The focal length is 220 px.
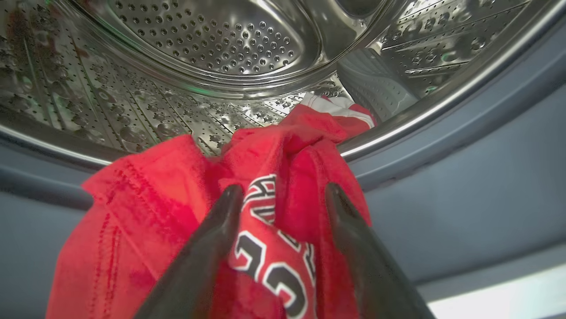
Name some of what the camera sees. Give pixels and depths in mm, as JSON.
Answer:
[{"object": "washing machine", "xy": [464, 185], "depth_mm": 106}]

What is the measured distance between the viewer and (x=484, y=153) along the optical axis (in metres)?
0.104

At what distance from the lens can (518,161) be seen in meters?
0.093

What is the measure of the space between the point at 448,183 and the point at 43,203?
0.212m

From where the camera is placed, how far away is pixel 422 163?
0.124 metres

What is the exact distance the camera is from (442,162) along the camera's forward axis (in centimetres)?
11.7

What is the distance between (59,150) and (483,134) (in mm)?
236

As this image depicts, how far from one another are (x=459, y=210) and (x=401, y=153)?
4.2 cm

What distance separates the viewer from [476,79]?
112 mm

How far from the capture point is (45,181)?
0.109 metres

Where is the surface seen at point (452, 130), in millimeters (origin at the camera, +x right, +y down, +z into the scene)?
(94, -13, 117)

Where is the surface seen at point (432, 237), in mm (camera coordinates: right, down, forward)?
(75, 41, 106)

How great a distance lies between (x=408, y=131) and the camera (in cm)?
13.2

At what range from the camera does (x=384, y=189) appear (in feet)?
0.436

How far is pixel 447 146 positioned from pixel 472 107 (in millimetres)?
24
